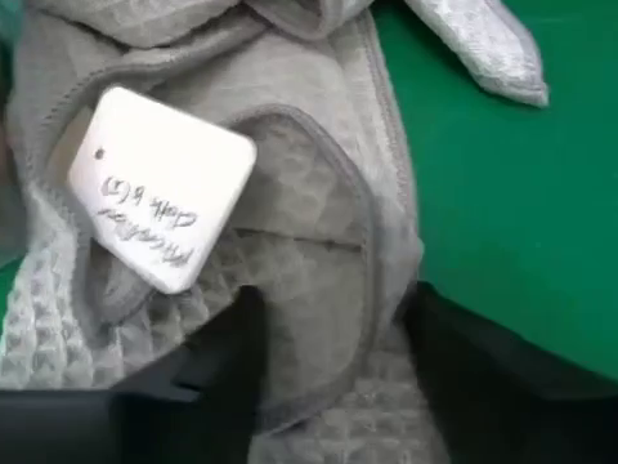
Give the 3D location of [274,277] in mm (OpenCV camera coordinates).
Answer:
(-10, 13, 115)

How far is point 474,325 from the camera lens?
0.269ft

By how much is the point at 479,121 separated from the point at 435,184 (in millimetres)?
26

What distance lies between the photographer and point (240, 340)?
75 mm

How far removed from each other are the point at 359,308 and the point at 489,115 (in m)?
0.071

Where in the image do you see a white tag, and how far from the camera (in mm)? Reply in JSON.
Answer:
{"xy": [159, 187], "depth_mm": 105}

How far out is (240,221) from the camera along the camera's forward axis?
11.8cm

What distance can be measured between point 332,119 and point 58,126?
0.079 metres

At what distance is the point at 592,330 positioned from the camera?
0.341 ft

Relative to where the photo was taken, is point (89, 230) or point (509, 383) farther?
point (89, 230)

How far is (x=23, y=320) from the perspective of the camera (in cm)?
10.9

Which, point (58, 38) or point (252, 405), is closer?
point (252, 405)

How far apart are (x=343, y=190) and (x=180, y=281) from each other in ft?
0.161

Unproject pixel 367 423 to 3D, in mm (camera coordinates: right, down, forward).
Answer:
(14, 47, 102)

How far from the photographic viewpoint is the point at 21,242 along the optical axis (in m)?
0.120

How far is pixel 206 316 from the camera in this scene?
11.1cm

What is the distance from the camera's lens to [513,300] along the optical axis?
0.351 feet
